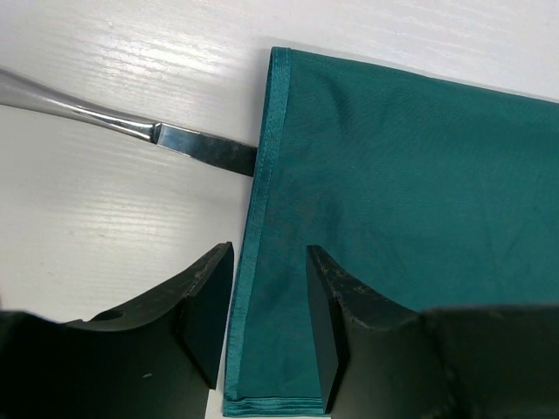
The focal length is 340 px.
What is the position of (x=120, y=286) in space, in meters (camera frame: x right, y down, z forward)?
(-0.097, 0.043, 0.203)

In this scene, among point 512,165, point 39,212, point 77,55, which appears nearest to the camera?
point 77,55

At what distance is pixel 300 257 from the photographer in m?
0.209

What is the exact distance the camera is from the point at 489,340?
31mm

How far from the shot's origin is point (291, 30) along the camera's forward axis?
17.0 centimetres

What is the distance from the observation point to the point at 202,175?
0.618ft

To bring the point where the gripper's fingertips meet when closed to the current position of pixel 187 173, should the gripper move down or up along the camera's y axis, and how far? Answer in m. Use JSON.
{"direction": "up", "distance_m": 0.039}

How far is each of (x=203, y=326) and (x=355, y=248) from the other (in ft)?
0.455

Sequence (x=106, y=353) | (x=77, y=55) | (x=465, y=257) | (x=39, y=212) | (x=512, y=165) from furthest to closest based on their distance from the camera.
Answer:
(x=465, y=257) → (x=512, y=165) → (x=39, y=212) → (x=77, y=55) → (x=106, y=353)

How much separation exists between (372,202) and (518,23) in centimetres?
12.3

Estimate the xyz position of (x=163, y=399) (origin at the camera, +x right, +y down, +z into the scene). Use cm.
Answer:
(-2.4, 3.7, 6.8)

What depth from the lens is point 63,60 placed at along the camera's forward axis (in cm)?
16.2

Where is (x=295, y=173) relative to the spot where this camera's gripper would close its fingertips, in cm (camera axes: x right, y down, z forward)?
(1.4, -3.9, 4.4)

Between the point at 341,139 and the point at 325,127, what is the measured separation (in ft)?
0.038

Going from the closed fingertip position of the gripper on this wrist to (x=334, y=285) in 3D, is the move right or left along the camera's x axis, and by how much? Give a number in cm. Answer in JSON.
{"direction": "right", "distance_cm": 2.1}

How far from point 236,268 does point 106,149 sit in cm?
9.8

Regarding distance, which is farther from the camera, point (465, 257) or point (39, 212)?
point (465, 257)

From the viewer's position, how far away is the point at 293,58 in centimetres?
17.1

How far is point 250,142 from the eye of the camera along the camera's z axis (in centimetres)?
18.6

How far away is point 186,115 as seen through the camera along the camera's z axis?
0.581ft

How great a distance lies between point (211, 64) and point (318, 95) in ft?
0.186

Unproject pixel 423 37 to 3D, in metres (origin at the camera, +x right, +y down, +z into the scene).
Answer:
(0.075, -0.093, 0.179)

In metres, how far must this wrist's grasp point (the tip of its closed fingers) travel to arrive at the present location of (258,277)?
0.065

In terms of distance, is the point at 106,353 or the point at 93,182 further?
the point at 93,182

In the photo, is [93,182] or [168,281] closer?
[168,281]

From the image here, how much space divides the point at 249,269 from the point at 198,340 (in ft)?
0.394

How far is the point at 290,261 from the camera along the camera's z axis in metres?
0.209
